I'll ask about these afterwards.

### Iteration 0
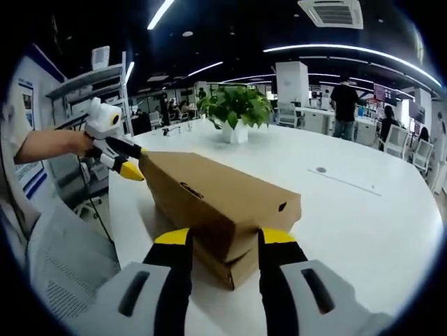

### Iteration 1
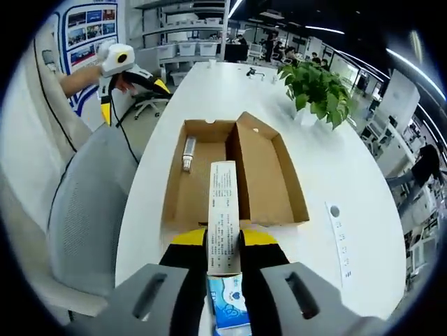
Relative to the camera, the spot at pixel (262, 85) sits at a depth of 0.90 m.
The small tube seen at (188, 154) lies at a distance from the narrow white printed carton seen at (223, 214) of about 0.30 m.
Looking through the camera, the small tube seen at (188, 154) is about 0.40 m away.
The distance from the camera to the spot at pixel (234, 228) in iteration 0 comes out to 0.10 m.
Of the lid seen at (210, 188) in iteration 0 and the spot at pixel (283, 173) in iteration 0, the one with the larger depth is the spot at pixel (283, 173) in iteration 0.
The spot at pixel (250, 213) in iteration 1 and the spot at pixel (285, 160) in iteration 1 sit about 0.23 m from each other.
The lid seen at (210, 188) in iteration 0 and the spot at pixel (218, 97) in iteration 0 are 0.56 m apart.
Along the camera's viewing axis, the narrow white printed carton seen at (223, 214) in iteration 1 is 0.13 m out.
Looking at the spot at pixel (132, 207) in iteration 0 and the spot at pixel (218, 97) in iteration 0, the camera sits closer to the spot at pixel (132, 207) in iteration 0.
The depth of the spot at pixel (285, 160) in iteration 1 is 0.40 m.
